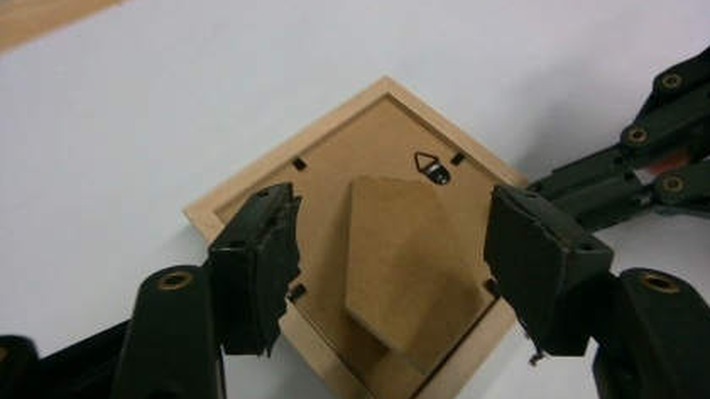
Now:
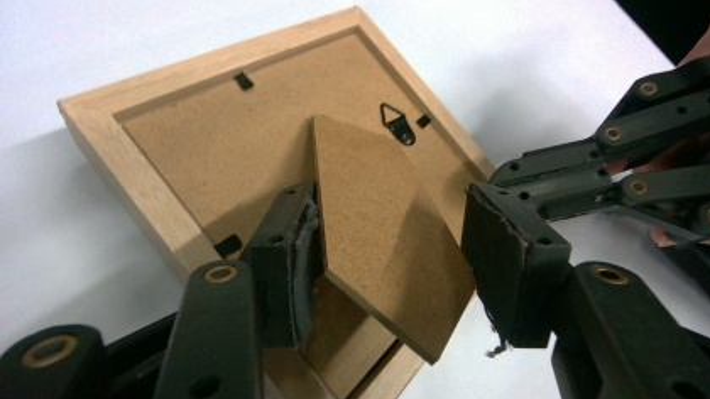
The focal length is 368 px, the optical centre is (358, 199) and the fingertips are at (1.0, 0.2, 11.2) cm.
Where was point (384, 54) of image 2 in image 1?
[413, 110]
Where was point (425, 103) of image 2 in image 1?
[455, 143]
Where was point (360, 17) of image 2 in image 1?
[389, 85]
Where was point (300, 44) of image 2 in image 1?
[339, 123]
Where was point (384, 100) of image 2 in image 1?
[417, 149]
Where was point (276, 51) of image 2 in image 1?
[321, 134]
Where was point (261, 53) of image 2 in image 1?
[309, 139]
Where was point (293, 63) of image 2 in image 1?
[336, 139]
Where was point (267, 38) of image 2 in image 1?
[314, 125]
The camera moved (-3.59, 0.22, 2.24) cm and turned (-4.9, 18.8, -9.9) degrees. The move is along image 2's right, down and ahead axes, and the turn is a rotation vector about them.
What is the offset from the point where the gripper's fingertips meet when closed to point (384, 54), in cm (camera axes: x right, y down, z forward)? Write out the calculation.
Same point in image 1: (413, 110)
Lens distortion: small
Without the rotation = (413, 110) rotated by (4.9, -18.8, 9.9) degrees = (309, 77)
Disparity in x = 309 − 384 = -75 px
Pixels from centre = 309 − 358 = -49 px
Depth = (focal length × move right − pixels from centre × move ahead) / disparity = (368 × (-3.59) − (-49) × 2.24) / (-75) = (-1321.12 − (-109.76)) / (-75) = -1211.36 / (-75) = 16.2 cm
Right of the camera = (x − centre x) × depth / focal length = (384 − 358) × 16.2 / 368 = 1.1 cm
Down from the camera = (y − centre y) × depth / focal length = (54 − 199) × 16.2 / 368 = -6.4 cm
From the fingertips = (right, down, depth) − fingertips = (1.1, -6.4, 16.2) − (1.0, 0.2, 11.2) = (0.1, -6.6, 5.0) cm
Between the fingers? no
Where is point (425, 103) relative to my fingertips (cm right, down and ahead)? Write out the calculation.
Same point in image 1: (455, 143)
Lens distortion: small
Without the rotation = (455, 143) rotated by (4.9, -18.8, 9.9) degrees = (344, 120)
Disparity in x = 344 − 425 = -81 px
Pixels from centre = 344 − 358 = -14 px
Depth = (focal length × move right − pixels from centre × move ahead) / disparity = (368 × (-3.59) − (-14) × 2.24) / (-81) = (-1321.12 − (-31.36)) / (-81) = -1289.76 / (-81) = 15.9 cm
Right of the camera = (x − centre x) × depth / focal length = (425 − 358) × 15.9 / 368 = 2.9 cm
Down from the camera = (y − centre y) × depth / focal length = (103 − 199) × 15.9 / 368 = -4.1 cm
From the fingertips = (right, down, depth) − fingertips = (2.9, -4.1, 15.9) − (1.0, 0.2, 11.2) = (1.9, -4.3, 4.7) cm
Between the fingers? no
